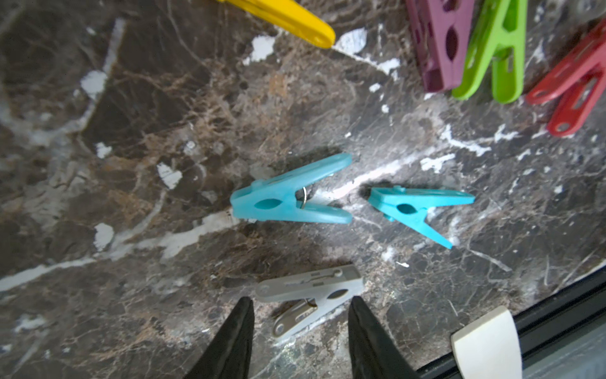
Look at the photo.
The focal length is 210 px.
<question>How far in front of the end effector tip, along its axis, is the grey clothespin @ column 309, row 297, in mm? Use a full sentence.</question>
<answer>Along the tool axis, the grey clothespin @ column 309, row 297 sits beyond the tool tip by 10 mm.</answer>
